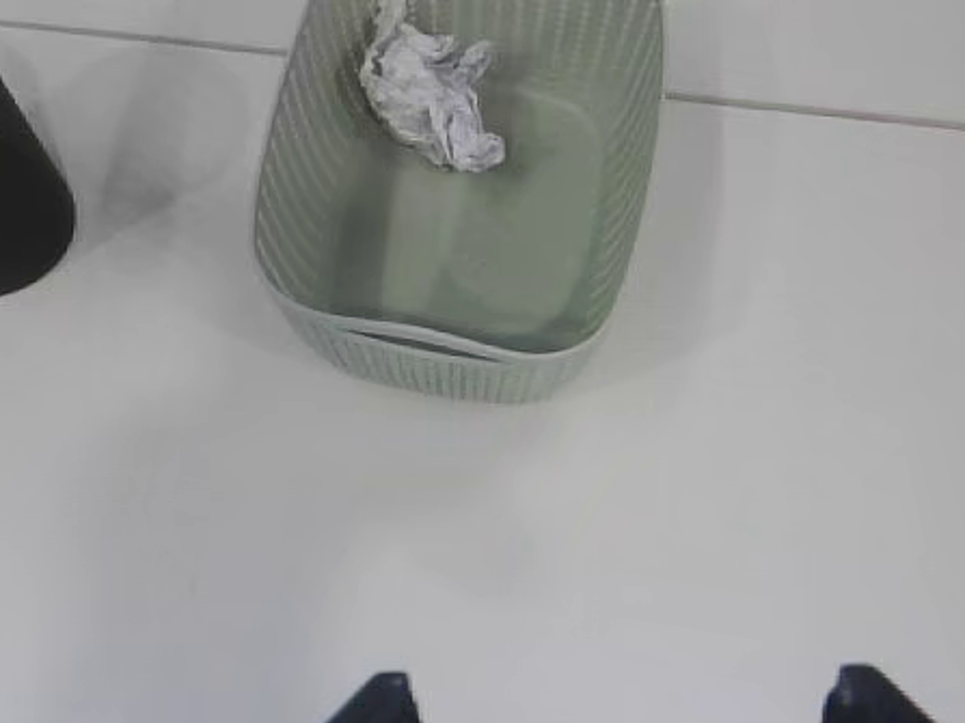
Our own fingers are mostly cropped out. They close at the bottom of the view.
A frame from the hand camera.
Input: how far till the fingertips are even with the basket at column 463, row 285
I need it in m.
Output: 0.414
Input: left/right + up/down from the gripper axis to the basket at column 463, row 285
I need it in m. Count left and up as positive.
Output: (+0.069, -0.057)
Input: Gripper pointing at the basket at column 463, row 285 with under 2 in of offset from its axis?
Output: No.
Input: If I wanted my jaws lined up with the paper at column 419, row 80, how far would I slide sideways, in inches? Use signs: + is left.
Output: +3.2
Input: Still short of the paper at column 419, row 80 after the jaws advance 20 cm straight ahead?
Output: Yes.
